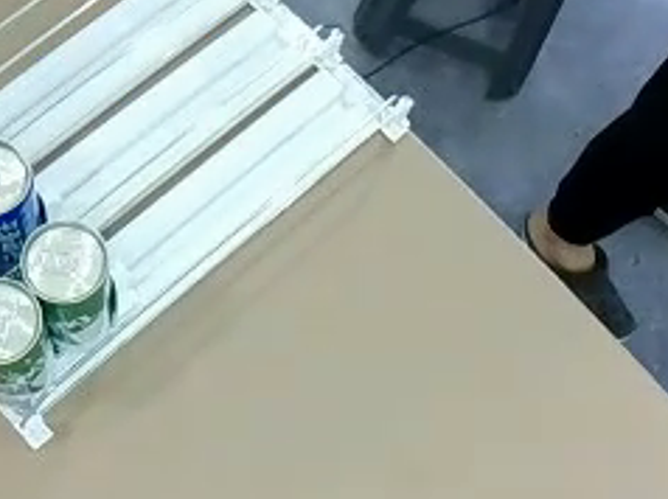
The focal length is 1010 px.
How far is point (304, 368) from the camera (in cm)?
71.9
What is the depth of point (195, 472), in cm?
69.4
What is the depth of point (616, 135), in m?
1.303
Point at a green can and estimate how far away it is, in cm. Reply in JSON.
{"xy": [65, 264], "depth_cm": 58.6}
